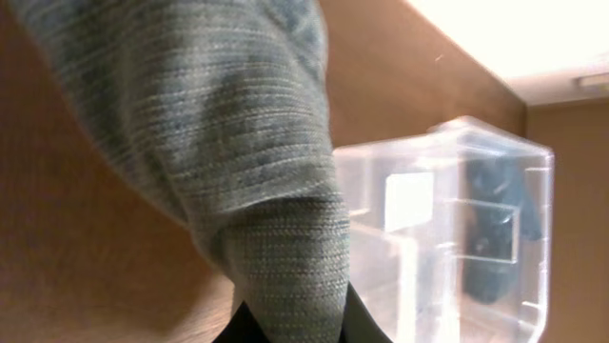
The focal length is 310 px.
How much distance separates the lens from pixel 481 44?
1.875ft

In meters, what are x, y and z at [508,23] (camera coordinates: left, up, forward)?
(-0.327, 0.241, 0.493)

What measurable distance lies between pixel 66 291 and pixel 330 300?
0.179 metres

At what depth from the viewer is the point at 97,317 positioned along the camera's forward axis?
18.3cm

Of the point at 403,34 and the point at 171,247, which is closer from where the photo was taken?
the point at 171,247

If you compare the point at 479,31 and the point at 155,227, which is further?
the point at 479,31

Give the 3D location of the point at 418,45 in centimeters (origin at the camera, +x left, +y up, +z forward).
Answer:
(-16.8, 19.0, 45.9)

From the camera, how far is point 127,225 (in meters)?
0.194

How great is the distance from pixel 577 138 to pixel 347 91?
94.0 centimetres

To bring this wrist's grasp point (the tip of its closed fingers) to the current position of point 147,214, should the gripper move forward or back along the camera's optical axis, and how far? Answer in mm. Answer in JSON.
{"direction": "forward", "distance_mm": 107}

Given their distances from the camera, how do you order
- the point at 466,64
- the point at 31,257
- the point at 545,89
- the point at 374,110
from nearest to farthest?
the point at 31,257
the point at 374,110
the point at 466,64
the point at 545,89

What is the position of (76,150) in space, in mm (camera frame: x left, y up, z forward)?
(131, 13, 175)

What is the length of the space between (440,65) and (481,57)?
7.41 inches

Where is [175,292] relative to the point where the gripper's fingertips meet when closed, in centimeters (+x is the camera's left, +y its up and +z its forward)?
(9.1, -5.1, 12.0)

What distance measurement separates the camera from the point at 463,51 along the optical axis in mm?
588

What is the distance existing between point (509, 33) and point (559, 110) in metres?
0.594

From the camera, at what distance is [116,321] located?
190mm

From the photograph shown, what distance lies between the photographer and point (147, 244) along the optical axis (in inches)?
7.97

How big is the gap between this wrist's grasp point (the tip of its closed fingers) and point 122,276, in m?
0.153

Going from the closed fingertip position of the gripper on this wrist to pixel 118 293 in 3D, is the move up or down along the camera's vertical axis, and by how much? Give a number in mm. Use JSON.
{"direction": "down", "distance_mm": 42}

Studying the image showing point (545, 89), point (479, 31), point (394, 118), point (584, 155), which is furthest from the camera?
point (584, 155)

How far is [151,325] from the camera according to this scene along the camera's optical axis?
8.06 inches

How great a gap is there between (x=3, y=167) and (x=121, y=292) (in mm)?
94

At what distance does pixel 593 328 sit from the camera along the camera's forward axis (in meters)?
0.863

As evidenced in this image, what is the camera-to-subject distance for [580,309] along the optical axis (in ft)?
2.889

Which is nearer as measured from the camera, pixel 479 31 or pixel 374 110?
pixel 374 110

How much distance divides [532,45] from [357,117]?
17.82 inches
